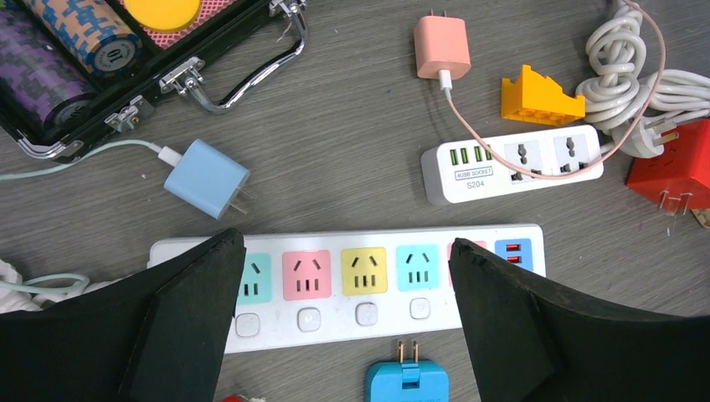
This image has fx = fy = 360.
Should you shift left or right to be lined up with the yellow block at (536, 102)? Right
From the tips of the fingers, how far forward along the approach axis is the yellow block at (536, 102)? 18 cm
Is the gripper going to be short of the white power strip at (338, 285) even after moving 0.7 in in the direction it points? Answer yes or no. Yes
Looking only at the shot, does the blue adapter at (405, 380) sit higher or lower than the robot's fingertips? Lower
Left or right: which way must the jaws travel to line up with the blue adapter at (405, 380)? Right
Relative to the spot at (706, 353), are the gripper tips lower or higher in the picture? Higher
